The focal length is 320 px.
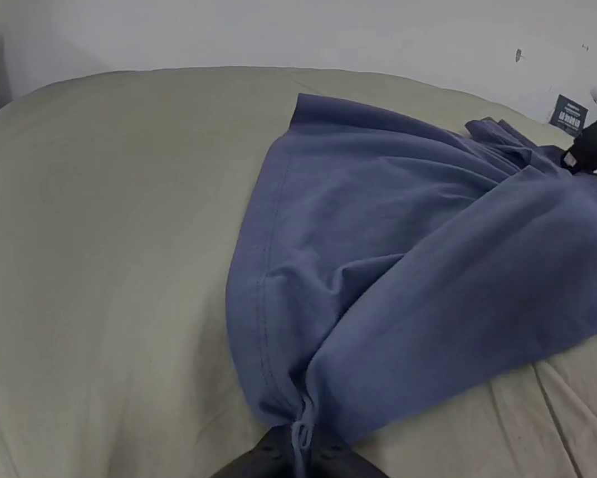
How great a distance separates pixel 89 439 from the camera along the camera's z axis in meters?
0.091

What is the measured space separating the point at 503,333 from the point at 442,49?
2.984ft

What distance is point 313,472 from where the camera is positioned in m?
0.074

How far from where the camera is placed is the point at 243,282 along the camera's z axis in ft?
0.497

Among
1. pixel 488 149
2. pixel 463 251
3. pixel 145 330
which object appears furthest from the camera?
pixel 488 149

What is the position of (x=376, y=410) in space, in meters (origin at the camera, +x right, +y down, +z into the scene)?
(0.031, 0.067, 0.109)

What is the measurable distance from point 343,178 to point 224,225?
0.089 m

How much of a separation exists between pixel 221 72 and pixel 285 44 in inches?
9.56

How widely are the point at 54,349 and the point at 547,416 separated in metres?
0.251

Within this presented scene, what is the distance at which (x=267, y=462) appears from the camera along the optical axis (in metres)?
0.074

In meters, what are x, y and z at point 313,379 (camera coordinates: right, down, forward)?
(0.006, 0.053, 0.110)

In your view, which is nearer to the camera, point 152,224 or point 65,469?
point 65,469

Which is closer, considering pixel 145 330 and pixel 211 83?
pixel 145 330

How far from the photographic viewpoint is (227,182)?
23.7 cm

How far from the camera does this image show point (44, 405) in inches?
3.82

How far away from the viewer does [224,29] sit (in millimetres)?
723

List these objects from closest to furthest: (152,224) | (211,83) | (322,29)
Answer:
(152,224) < (211,83) < (322,29)

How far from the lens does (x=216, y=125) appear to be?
1.092 feet

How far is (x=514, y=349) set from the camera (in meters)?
0.132

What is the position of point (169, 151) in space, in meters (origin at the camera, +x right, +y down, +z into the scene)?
(-0.119, -0.085, 0.278)

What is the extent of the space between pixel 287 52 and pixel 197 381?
862mm

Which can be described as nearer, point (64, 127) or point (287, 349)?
point (287, 349)

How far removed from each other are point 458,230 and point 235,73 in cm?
60.3
